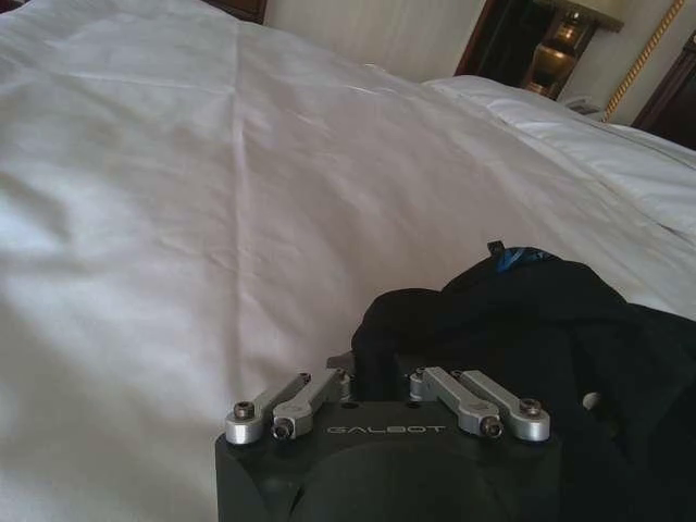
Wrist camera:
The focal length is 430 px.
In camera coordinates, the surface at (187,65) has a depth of 21.6 in.
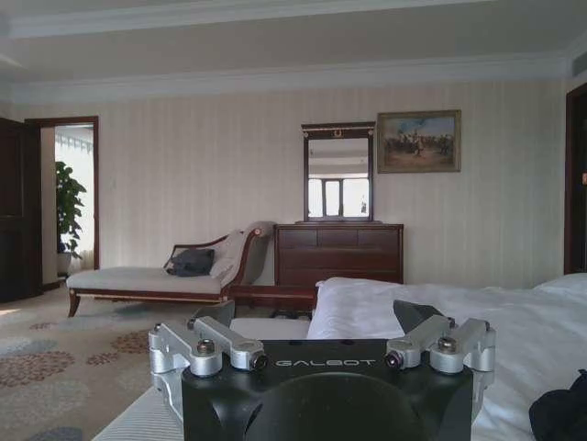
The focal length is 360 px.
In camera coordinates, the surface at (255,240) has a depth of 122.8 in.
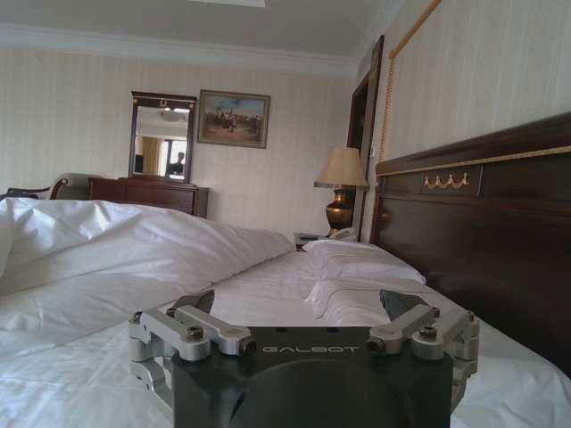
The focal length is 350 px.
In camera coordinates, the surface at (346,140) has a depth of 157.4 in.
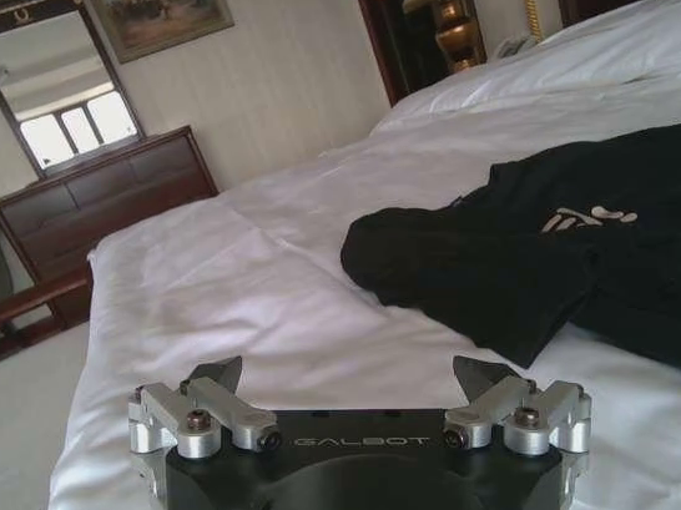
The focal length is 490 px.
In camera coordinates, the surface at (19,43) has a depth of 109.2 in.
